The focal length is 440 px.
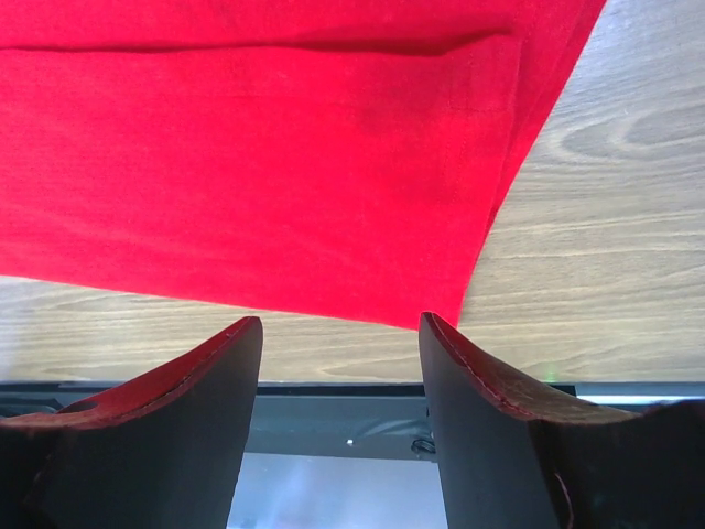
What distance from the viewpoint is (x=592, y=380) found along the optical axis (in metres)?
0.297

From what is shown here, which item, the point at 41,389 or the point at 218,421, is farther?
the point at 41,389

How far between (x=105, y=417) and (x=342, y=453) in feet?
1.392

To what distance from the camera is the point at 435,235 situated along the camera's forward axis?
0.219 metres

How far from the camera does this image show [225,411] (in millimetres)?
107

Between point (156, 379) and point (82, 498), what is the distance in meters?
0.034

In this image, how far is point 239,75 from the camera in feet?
0.569

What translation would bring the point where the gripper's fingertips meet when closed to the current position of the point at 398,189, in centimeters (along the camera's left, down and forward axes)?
(-2.5, -5.6, 5.3)

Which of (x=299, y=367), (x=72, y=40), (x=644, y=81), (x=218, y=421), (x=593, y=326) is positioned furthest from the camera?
(x=299, y=367)

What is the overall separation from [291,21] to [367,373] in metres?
0.249

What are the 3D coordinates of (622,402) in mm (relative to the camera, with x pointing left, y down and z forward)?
(-198, 99, 317)

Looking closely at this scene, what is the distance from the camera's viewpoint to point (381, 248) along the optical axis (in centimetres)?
23.0

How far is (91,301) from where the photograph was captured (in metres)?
0.320

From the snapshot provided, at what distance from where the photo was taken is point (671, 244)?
20.3 cm

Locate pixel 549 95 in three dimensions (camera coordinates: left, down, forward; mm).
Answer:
(-73, -65, 162)

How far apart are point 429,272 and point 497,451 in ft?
0.565

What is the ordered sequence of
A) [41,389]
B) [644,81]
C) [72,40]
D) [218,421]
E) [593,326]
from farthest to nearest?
[41,389] > [593,326] > [72,40] > [644,81] > [218,421]

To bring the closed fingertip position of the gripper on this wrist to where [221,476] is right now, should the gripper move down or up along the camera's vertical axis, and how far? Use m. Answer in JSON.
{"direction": "down", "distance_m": 0.031}

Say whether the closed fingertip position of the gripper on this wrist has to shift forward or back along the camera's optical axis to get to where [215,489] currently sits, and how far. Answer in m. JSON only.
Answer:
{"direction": "back", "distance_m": 0.049}

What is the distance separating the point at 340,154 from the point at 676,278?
0.180 m

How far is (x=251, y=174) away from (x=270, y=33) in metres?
0.066

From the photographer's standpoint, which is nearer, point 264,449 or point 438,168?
point 438,168

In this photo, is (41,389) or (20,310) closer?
(20,310)

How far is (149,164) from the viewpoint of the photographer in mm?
213

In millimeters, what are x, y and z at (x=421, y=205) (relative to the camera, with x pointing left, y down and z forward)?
(-32, -30, 207)

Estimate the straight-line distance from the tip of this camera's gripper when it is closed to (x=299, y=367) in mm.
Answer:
208

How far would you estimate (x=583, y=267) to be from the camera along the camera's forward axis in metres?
0.223
